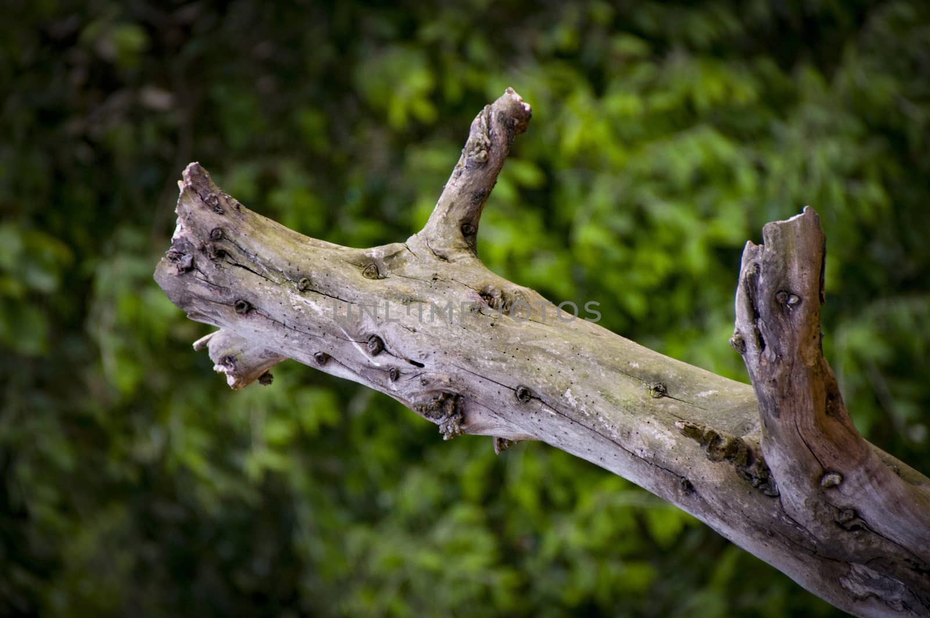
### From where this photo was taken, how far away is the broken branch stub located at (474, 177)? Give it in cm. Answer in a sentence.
From the viewpoint of this photo, the broken branch stub located at (474, 177) is 80.1 centimeters away.

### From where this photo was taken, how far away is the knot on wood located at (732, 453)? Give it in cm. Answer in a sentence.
From the viewpoint of this photo, the knot on wood located at (732, 453) is 68.3 centimeters away.

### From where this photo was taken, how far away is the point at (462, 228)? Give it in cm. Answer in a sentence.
From the viewpoint of this photo, the point at (462, 228) is 81.1 centimeters away.

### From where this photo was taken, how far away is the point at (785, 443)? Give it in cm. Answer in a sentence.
From the viewpoint of this photo, the point at (785, 443) is 65.6 centimeters away.

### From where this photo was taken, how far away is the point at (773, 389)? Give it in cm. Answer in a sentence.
From the viewpoint of this photo, the point at (773, 389) is 64.4 centimeters away.

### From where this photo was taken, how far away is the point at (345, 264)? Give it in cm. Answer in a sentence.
From the viewpoint of this photo, the point at (345, 264) is 79.4 centimeters away.

